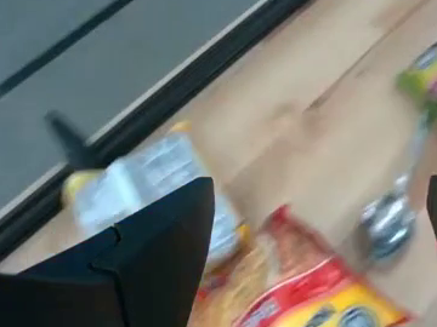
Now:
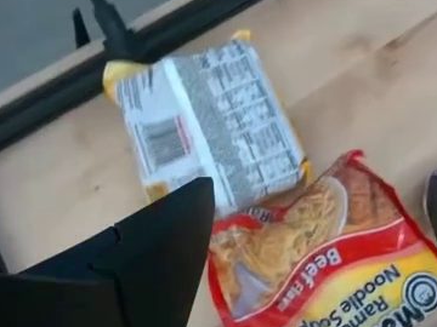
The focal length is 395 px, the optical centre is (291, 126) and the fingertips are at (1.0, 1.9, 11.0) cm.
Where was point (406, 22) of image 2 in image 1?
[325, 82]
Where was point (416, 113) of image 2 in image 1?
[344, 160]
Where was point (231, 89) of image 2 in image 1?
[168, 175]
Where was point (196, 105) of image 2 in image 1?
[140, 196]
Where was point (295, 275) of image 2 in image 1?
out of view
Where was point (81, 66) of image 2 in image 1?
[48, 182]
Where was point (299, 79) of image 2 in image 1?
[236, 154]
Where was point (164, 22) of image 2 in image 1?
[112, 132]
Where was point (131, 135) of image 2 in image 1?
[87, 232]
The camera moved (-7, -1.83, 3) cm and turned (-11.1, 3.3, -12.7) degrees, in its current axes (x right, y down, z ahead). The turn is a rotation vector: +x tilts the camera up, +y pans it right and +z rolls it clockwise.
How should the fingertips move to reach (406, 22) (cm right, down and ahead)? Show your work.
Same point in image 1: (325, 82)
Lens distortion: small
Corrected for the turn = (325, 82) rotated by (11.1, -3.3, 12.7) degrees = (321, 9)
Shift in x = 321 - 406 = -85 px
Pixels from centre = 321 - 291 = 30 px
Depth = (focal length * move right - pixels from centre * move ahead) / shift = (395 * (-7) - 30 * 3) / (-85) = (-2765 - 90) / (-85) = -2855 / (-85) = 33.6 cm
Right of the camera = (x - centre x) * depth / focal length = (406 - 291) * 33.6 / 395 = 9.8 cm
Down from the camera = (y - centre y) * depth / focal length = (22 - 126) * 33.6 / 395 = -8.8 cm
Offset = (right, down, depth) - fingertips = (9.8, -8.8, 33.6) - (1.0, 1.9, 11.0) = (8.8, -10.7, 22.6) cm
If I closed now, would that point be between the fingertips? no
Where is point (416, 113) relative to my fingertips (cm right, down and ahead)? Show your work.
Same point in image 1: (344, 160)
Lens distortion: small
Corrected for the turn = (344, 160) rotated by (11.1, -3.3, 12.7) degrees = (321, 92)
Shift in x = 321 - 416 = -95 px
Pixels from centre = 321 - 291 = 30 px
Depth = (focal length * move right - pixels from centre * move ahead) / shift = (395 * (-7) - 30 * 3) / (-95) = (-2765 - 90) / (-95) = -2855 / (-95) = 30.1 cm
Right of the camera = (x - centre x) * depth / focal length = (416 - 291) * 30.1 / 395 = 9.5 cm
Down from the camera = (y - centre y) * depth / focal length = (113 - 126) * 30.1 / 395 = -1.0 cm
Offset = (right, down, depth) - fingertips = (9.5, -1.0, 30.1) - (1.0, 1.9, 11.0) = (8.5, -2.9, 19.1) cm
If I closed now, would that point be between the fingertips? no
